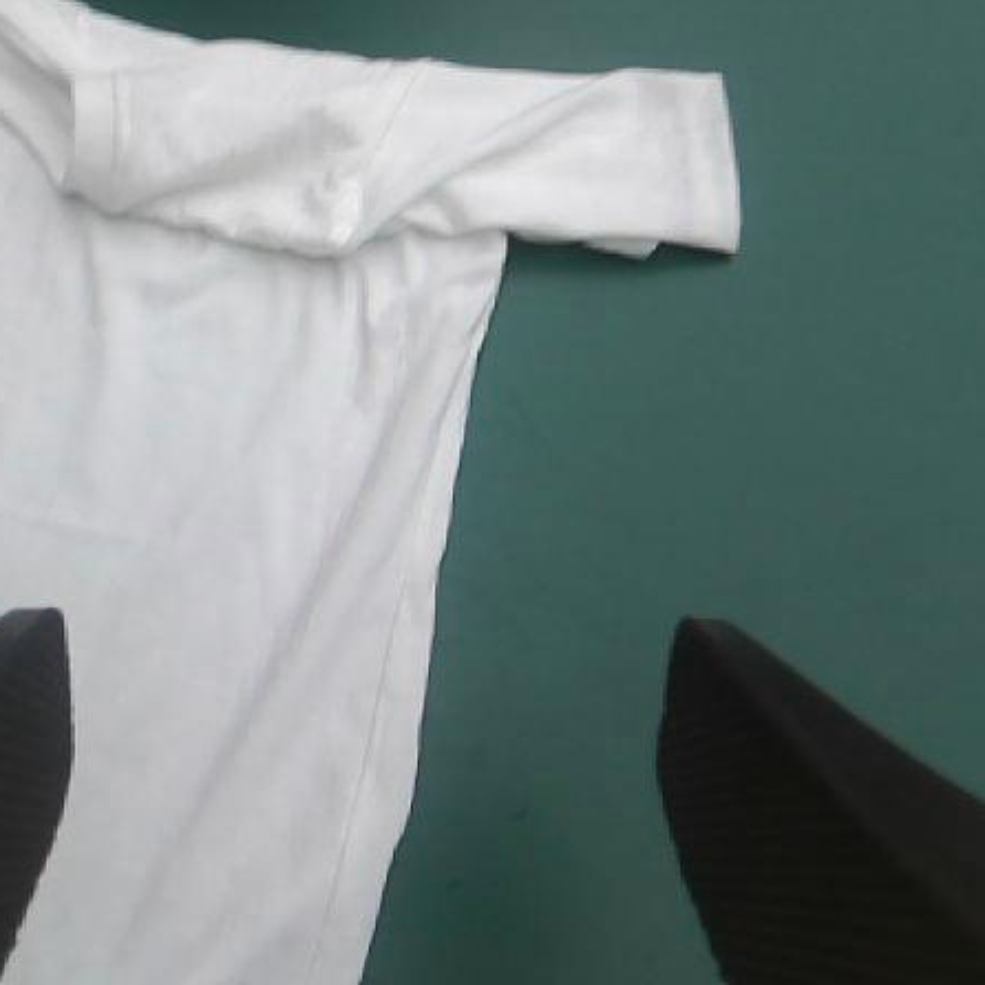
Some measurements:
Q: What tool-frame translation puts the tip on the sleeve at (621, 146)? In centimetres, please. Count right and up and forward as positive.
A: [11.2, 1.0, 37.6]
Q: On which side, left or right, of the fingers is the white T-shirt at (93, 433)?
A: left
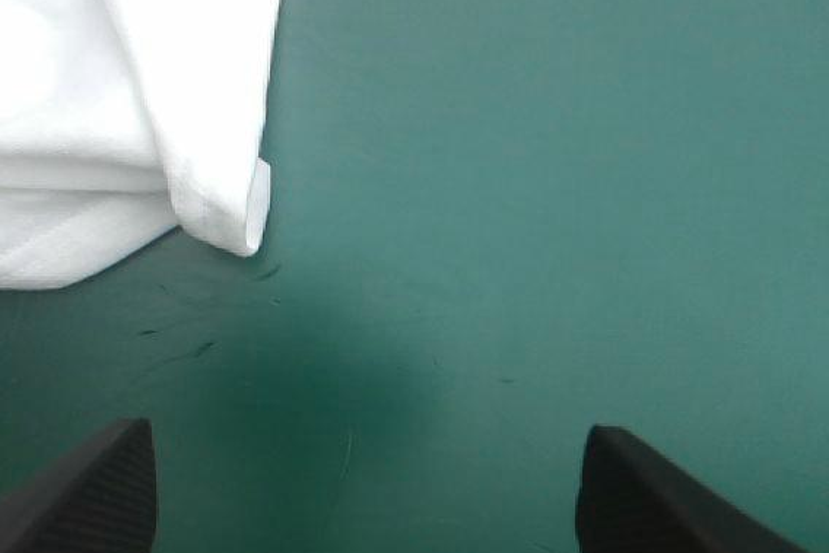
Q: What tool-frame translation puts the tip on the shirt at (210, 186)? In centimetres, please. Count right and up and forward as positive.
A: [-4.9, 2.2, 12.1]
